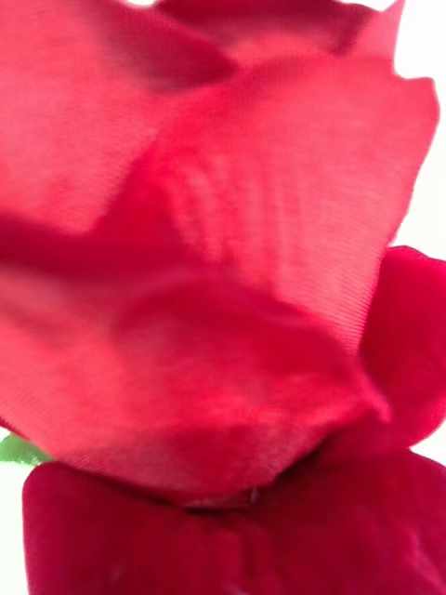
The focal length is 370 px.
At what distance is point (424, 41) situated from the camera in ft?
0.758
